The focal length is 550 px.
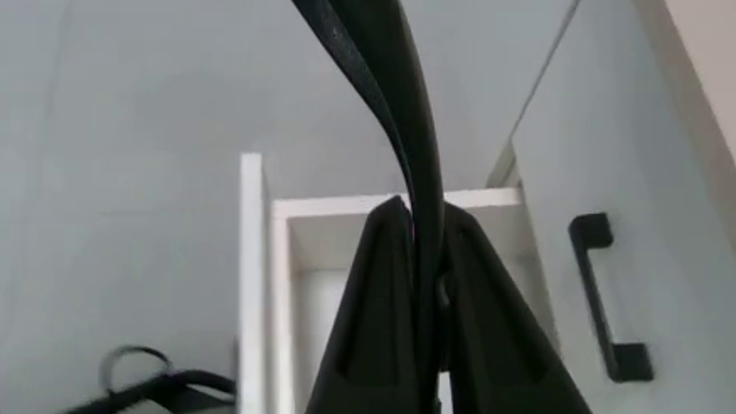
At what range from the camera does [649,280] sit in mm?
295

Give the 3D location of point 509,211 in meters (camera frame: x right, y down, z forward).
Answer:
(0.134, 0.005, 0.525)

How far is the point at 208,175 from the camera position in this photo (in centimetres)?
106.9

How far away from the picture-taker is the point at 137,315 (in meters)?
0.947

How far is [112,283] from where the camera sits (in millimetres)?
976

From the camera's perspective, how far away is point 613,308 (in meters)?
0.338

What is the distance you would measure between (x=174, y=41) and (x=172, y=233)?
46.7 centimetres

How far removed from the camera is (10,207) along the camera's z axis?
105.4 cm

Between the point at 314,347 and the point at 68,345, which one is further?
the point at 68,345

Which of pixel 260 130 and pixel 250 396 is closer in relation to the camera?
pixel 250 396

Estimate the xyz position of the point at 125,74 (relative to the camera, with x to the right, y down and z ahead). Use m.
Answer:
(-0.517, -0.279, 1.192)

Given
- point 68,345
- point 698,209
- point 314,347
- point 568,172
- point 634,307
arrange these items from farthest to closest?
1. point 68,345
2. point 314,347
3. point 568,172
4. point 634,307
5. point 698,209

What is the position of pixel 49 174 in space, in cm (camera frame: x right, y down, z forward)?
(-62.0, -6.3, 108.4)

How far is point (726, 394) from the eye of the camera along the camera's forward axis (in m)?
0.234

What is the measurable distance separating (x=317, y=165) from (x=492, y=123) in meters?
0.510

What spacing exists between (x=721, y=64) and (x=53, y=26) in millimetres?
1397

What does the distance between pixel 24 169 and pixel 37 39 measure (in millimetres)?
340

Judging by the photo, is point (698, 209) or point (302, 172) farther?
point (302, 172)

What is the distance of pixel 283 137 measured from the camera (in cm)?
110.4

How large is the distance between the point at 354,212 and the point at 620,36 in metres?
0.266

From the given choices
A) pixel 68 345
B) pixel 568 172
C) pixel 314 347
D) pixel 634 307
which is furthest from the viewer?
pixel 68 345

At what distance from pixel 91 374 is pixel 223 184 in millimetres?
399

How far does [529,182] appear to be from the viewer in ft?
1.564
